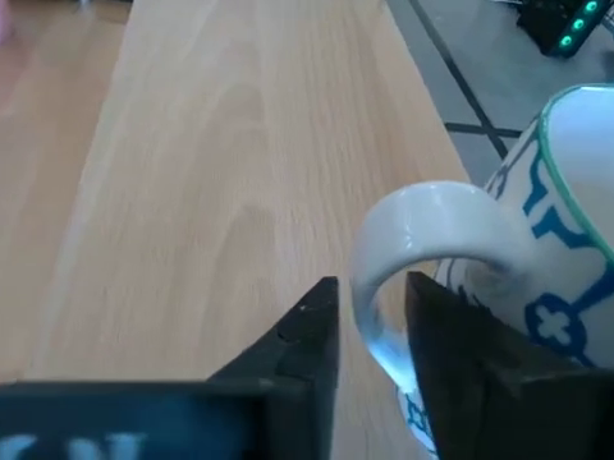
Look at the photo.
When the surface at <105, 335> and the surface at <147, 77> are compared by distance to the camera, the closer is the surface at <105, 335>.
Along the camera's viewing axis, the surface at <601, 256> is 62 millimetres out.
Looking at the surface at <19, 124> and the surface at <409, 68>, what sits nearer the lens is the surface at <409, 68>.
